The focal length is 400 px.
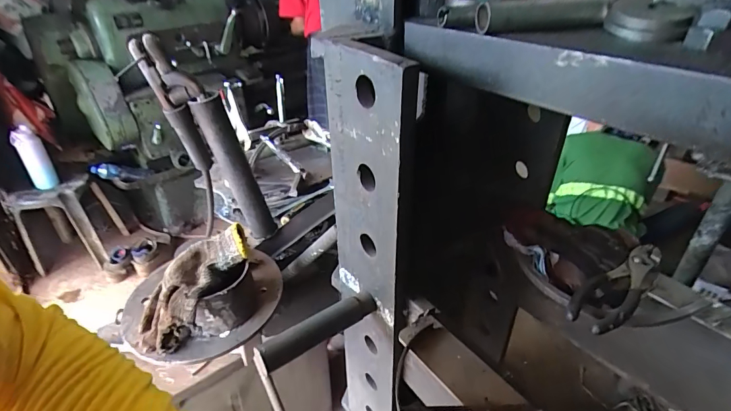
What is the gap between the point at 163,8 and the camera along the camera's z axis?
163.6 cm

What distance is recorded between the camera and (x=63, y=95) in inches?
74.72

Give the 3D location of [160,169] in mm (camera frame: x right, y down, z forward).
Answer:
(-1078, -189, 2088)

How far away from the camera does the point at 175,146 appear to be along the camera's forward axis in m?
1.941

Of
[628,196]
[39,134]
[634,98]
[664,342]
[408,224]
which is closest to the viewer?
[634,98]

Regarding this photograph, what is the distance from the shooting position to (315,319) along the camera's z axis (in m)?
0.492

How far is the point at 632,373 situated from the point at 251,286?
22.94 inches

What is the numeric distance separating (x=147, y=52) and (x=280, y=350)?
432mm

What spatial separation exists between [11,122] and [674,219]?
2.806 metres

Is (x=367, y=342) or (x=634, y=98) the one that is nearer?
(x=634, y=98)

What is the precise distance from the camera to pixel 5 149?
6.249 ft

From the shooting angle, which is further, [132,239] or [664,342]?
[132,239]

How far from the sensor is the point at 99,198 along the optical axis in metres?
2.084

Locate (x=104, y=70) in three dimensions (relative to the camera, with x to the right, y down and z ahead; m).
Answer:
(-1.091, -0.565, 1.661)

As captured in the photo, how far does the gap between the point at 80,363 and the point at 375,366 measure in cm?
42.0

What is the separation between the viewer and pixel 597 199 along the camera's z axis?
1499 millimetres

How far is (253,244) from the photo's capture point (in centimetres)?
81.2

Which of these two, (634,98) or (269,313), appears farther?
(269,313)

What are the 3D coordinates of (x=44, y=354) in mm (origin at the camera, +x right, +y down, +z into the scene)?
(-224, 104, 279)

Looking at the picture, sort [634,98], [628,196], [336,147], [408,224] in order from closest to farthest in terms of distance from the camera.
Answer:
1. [634,98]
2. [336,147]
3. [408,224]
4. [628,196]

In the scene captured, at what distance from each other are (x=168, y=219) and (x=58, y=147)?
2.052 feet

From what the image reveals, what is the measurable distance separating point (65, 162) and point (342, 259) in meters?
2.102

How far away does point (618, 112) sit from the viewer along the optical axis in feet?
0.927
